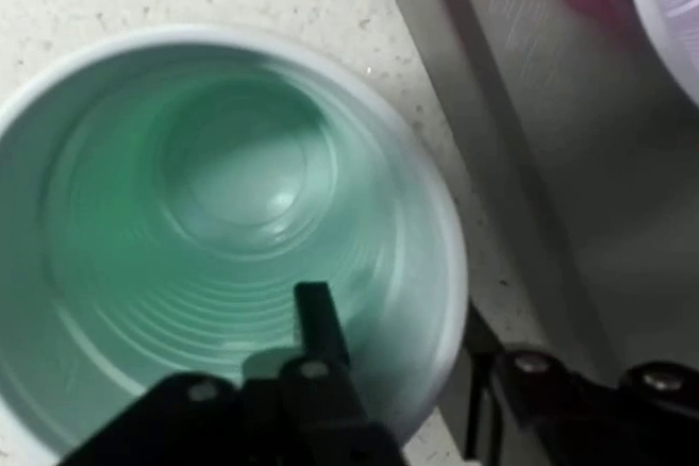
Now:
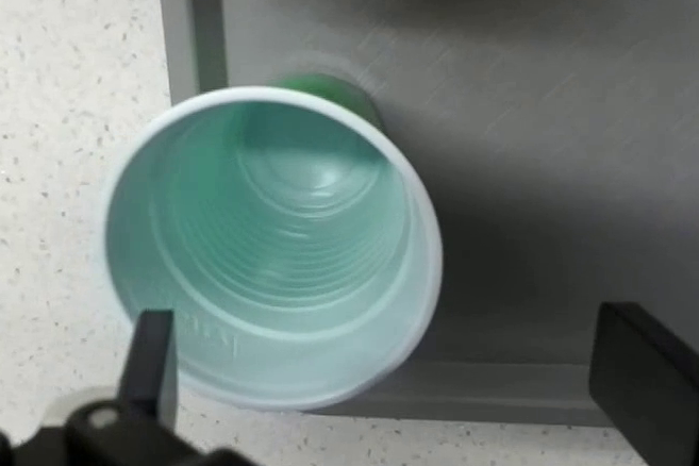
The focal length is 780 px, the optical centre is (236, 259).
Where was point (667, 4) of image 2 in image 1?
out of view
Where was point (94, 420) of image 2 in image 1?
on the gripper
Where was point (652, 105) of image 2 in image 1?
out of view
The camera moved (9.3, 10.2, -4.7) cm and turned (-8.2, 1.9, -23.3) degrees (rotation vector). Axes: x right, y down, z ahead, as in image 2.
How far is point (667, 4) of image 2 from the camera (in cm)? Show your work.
In image 1: out of view, so can't triangulate
Estimated depth ≈ 26.7 cm
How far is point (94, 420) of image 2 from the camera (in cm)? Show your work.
In image 1: it moves with the camera, so can't triangulate
Estimated depth ≈ 11.5 cm
